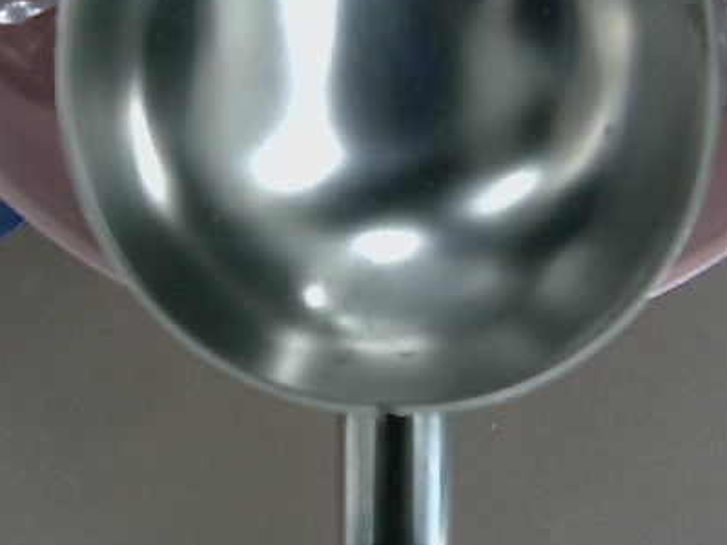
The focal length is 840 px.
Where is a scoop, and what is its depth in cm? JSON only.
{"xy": [396, 181], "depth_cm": 13.0}
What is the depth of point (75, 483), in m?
0.26
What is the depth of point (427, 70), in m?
0.13
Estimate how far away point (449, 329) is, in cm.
12.4
